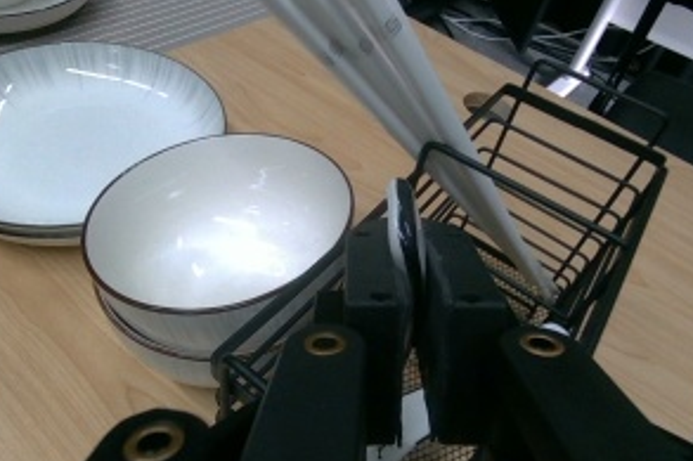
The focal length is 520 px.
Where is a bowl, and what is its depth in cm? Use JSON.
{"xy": [218, 221], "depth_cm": 26.1}
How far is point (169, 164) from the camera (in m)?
0.25
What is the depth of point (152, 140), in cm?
36.0
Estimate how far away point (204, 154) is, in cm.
25.8
